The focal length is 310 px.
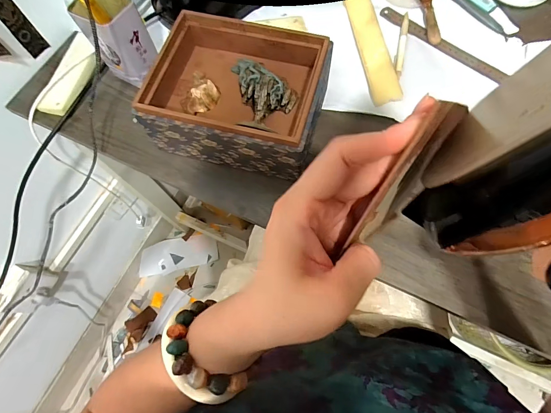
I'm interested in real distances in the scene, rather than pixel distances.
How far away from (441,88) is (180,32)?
38.2cm

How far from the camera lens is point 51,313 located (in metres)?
0.84

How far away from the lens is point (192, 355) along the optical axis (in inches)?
8.59

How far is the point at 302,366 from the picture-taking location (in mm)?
298

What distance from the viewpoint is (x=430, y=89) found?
0.47m

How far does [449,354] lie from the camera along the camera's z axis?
332mm

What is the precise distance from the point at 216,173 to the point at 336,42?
29.8cm

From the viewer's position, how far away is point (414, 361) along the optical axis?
0.32 m

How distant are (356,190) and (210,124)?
240 mm

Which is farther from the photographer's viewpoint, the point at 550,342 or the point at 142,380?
the point at 550,342

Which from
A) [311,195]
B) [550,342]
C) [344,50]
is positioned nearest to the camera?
[311,195]

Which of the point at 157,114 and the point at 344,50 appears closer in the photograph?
the point at 157,114

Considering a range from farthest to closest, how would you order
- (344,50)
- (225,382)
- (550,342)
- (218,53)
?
(344,50)
(218,53)
(550,342)
(225,382)

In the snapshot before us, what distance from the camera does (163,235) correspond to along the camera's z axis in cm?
115.8

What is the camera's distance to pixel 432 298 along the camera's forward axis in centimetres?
37.4

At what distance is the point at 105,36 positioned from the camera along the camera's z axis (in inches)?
16.27

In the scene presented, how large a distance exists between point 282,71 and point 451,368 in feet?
1.39

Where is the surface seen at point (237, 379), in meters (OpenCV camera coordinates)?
(-0.028, 0.128, 0.232)

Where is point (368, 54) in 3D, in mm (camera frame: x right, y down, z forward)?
(146, -240, 489)

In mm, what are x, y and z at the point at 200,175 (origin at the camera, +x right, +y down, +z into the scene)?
(-106, -44, 446)

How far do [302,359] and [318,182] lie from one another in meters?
0.23

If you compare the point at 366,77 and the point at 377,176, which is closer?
the point at 377,176

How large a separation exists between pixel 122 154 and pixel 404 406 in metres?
0.46
